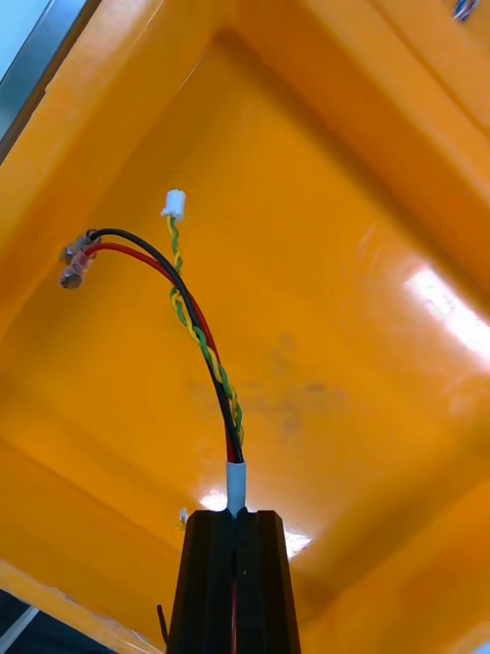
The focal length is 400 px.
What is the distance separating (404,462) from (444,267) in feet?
0.424

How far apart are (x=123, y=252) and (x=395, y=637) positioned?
291 mm

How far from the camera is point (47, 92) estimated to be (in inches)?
5.41

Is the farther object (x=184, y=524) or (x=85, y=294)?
(x=184, y=524)

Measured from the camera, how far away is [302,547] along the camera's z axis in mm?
286

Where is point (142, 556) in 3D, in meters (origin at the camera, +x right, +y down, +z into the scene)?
(-0.063, 0.153, 0.266)

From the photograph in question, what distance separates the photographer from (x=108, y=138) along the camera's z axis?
6.65 inches

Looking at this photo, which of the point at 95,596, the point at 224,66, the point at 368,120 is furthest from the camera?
the point at 95,596

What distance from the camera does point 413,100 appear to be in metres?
0.142

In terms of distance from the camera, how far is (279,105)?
19.9cm

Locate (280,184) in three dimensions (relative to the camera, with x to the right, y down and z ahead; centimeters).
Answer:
(2.3, -7.4, 21.0)

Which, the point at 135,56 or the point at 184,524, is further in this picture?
the point at 184,524

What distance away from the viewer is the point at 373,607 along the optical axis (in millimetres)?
276

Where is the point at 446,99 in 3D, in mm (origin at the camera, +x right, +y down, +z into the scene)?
(75, -81, 142)

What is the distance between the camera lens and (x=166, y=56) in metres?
0.160

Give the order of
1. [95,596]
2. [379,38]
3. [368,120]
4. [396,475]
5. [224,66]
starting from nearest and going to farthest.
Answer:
[379,38]
[368,120]
[224,66]
[95,596]
[396,475]

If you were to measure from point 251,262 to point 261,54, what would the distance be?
9.9 cm

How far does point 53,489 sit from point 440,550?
258mm

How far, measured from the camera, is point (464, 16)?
18.7 centimetres

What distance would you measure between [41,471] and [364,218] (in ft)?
0.826

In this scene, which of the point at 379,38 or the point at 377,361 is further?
the point at 377,361

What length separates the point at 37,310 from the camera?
229mm

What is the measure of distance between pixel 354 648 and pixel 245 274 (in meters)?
0.262
